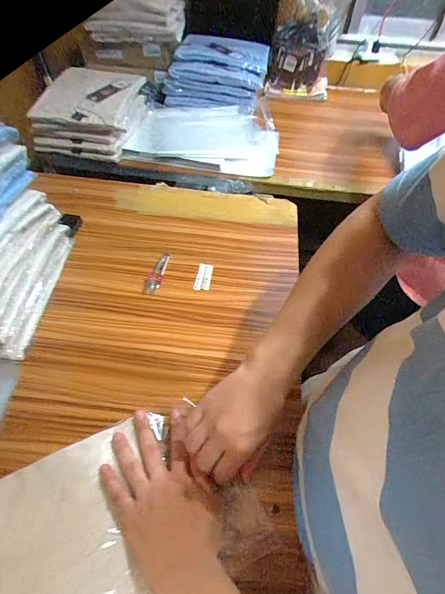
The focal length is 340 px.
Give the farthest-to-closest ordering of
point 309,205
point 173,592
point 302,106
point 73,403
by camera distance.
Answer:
point 302,106, point 309,205, point 73,403, point 173,592

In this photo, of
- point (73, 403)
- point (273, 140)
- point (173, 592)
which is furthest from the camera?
point (273, 140)

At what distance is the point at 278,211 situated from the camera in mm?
756

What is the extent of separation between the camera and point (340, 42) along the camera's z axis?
3.697 ft

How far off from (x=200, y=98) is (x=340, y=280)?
0.760 metres

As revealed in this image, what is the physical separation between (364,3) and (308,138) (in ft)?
1.688

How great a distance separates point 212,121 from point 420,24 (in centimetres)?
81.0

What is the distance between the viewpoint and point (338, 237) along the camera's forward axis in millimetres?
409

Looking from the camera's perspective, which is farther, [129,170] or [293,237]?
[129,170]

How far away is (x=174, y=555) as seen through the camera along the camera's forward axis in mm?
334

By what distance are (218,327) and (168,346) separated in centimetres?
8.9

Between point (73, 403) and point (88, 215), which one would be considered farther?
point (88, 215)

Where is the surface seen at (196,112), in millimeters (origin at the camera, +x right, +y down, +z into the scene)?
(-70, -492, 897)

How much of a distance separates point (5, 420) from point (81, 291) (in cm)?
22.5

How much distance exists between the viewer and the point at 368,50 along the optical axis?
1135 millimetres

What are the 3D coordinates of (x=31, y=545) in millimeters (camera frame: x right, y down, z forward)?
(-198, 257, 348)

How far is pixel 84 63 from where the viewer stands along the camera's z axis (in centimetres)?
103.5

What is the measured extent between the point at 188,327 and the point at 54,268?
0.258 m

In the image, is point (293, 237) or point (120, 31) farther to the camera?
point (120, 31)

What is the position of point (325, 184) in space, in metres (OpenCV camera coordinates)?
(0.258, -0.283, 0.847)

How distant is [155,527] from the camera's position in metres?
0.357

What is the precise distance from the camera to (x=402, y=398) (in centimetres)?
26.1

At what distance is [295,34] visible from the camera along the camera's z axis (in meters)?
1.017
